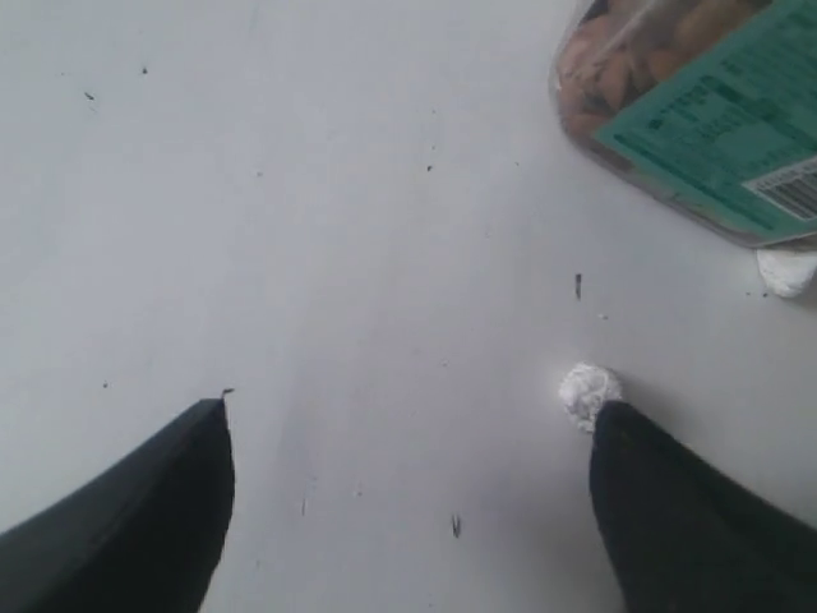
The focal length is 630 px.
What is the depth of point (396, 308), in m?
0.174
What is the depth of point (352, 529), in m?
0.163
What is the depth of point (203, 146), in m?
0.170
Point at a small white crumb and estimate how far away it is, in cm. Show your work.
Position in the image: (589, 386)
Edges: (568, 415), (609, 370)
Size in pixels = sqrt((609 - 568)**2 + (415 - 370)**2) = 61 px
Real size ~ 1.7 cm
Distance from the camera = focal length * real size / size in pixels = 630 * 1.7 / 61 = 17.6 cm
